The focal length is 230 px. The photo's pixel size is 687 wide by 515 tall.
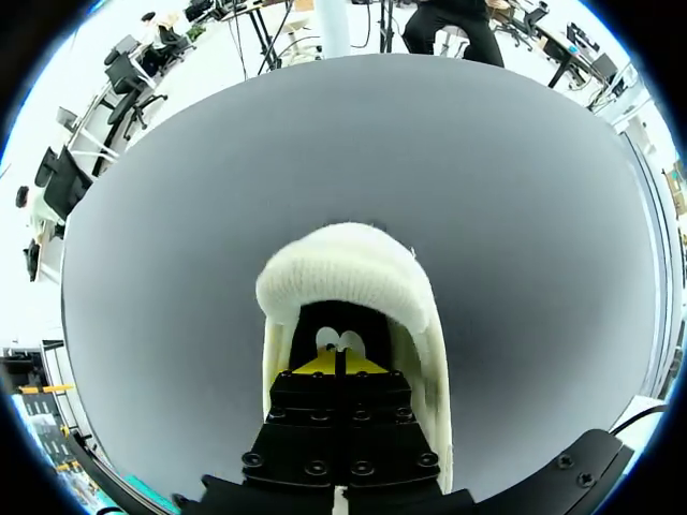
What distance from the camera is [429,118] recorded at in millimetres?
182

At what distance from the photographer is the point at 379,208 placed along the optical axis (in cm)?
17.2

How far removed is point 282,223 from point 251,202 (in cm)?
3.9

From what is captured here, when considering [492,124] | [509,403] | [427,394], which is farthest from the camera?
[492,124]

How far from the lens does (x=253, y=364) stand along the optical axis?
0.16m

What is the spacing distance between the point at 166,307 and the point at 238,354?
0.10m

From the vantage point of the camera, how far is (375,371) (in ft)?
0.30

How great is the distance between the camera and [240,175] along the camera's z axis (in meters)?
0.19

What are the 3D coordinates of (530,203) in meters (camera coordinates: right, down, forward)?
(0.186, -0.059, 0.159)

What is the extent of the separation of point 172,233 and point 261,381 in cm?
17.5

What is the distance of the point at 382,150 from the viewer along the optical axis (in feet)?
0.59

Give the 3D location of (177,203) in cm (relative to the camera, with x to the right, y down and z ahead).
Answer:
(-18.1, -6.6, 19.7)

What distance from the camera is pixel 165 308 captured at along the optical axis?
17.9 centimetres

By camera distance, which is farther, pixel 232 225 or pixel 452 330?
pixel 232 225

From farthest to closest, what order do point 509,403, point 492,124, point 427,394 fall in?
point 492,124, point 509,403, point 427,394

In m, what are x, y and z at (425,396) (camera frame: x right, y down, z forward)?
(0.043, 0.068, 0.096)

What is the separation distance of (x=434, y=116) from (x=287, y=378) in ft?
0.82

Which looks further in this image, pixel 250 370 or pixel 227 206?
pixel 227 206

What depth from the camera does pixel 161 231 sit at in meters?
0.19

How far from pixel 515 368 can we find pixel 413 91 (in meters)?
0.30

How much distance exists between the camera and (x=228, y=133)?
0.20 m

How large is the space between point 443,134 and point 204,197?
245 mm

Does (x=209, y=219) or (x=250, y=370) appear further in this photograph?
(x=209, y=219)
